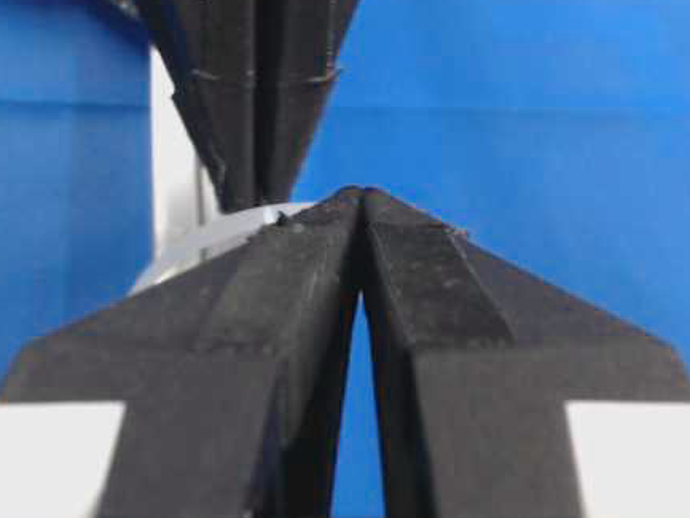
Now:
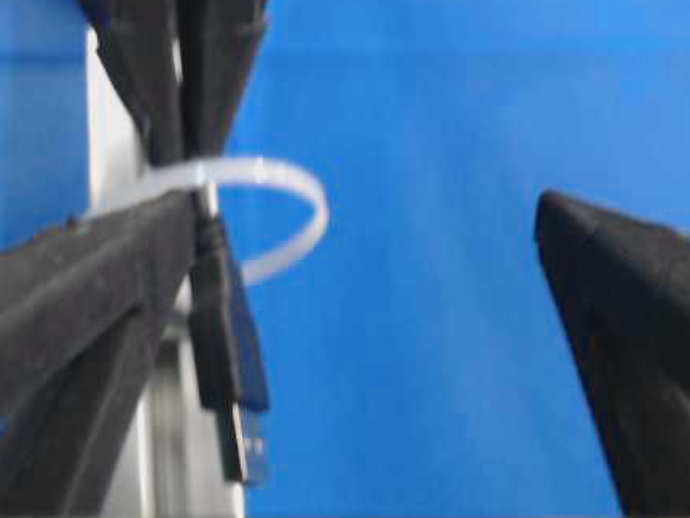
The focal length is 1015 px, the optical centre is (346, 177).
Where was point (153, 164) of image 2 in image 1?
[224, 208]
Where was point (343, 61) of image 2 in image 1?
[391, 115]
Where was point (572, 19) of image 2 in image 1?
[612, 80]
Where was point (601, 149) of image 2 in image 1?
[643, 206]
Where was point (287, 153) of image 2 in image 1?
hidden
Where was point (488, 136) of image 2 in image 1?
[533, 191]
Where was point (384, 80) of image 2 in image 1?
[431, 135]
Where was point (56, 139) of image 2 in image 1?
[116, 184]
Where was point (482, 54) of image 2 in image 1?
[525, 112]
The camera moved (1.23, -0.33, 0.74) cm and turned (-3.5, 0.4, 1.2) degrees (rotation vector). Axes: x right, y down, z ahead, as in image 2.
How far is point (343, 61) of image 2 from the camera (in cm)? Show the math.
In image 1: (391, 115)
Lens distortion: small
Corrected for the turn = (391, 115) rotated by (3.5, -0.4, -1.2) degrees = (382, 52)
Shift in x = 382 - 343 = 39 px
Pixels from centre = 382 - 346 = 36 px
Depth = (focal length · move right - pixels from centre · move ahead) / shift = (1015 · 1.23 - 36 · 0.74) / 39 = (1248.45 - 26.64) / 39 = 1221.81 / 39 = 31.3 cm
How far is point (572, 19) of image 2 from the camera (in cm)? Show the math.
In image 1: (612, 80)
Lens distortion: small
Corrected for the turn = (612, 80) rotated by (3.5, -0.4, -1.2) degrees = (604, 12)
Shift in x = 604 - 572 = 32 px
Pixels from centre = 604 - 346 = 258 px
Depth = (focal length · move right - pixels from centre · move ahead) / shift = (1015 · 1.23 - 258 · 0.74) / 32 = (1248.45 - 190.92) / 32 = 1057.53 / 32 = 33.0 cm
